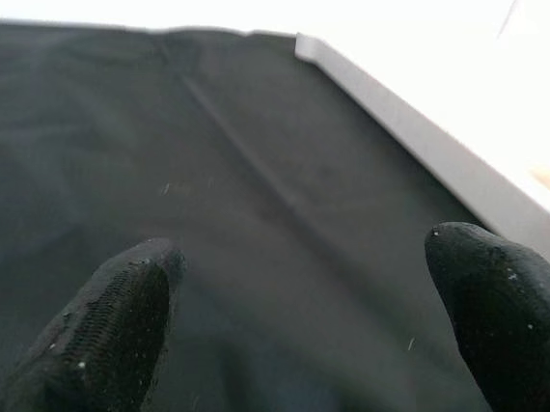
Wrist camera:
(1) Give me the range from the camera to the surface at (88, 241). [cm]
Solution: 17.9 cm.
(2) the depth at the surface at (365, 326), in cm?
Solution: 16.5 cm.
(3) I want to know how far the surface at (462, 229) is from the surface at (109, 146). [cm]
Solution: 22.3 cm.
